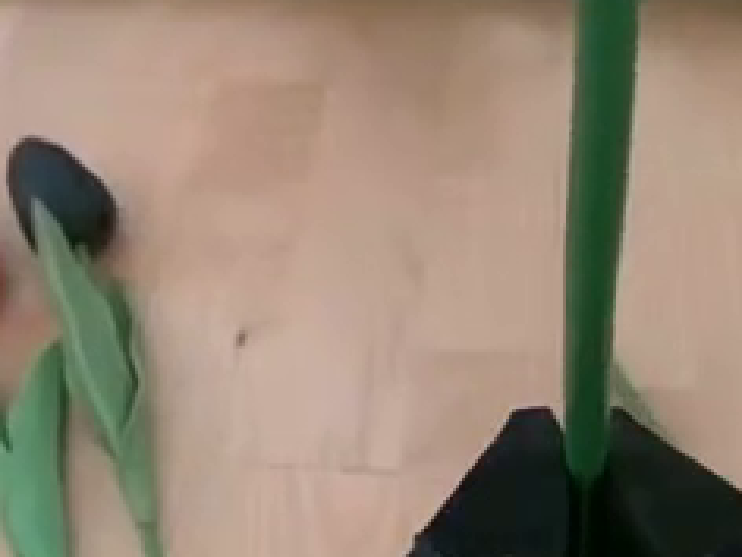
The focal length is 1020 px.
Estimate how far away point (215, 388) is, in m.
0.336
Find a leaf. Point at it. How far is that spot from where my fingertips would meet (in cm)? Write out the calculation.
Where the fingertips would meet: at (568, 474), depth: about 11.0 cm
Leaf: at (99, 363), depth: about 32.0 cm
Ahead = object depth - fingertip depth = 32.0 - 11.0 = 21.0 cm
Right of the fingertips: about -12.8 cm
Down from the fingertips: about 0.2 cm
Straight-line distance = sqrt(ahead^2 + right^2 + down^2) = sqrt(21.0^2 + (-12.8)^2 + 0.2^2) = 24.6 cm
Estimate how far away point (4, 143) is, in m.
0.402
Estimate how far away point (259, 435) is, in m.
0.325
